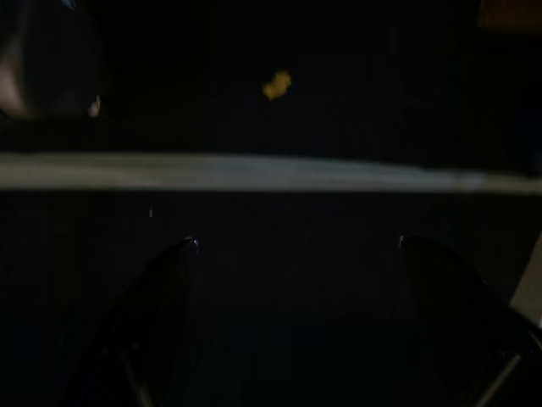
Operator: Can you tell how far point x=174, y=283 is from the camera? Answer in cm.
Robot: ~8.8 centimetres
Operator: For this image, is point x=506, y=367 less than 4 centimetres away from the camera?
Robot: No
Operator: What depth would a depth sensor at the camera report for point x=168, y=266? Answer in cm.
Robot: ~9.0 centimetres
